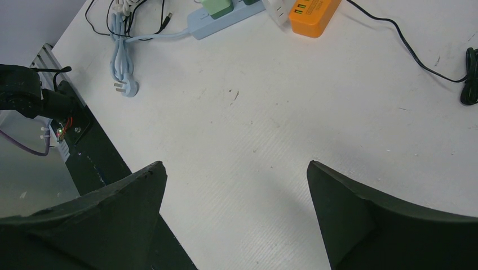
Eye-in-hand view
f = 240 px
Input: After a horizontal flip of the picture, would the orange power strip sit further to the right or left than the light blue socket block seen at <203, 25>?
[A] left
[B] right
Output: [A] left
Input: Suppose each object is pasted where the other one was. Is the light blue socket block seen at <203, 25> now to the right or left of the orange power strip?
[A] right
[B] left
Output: [A] right
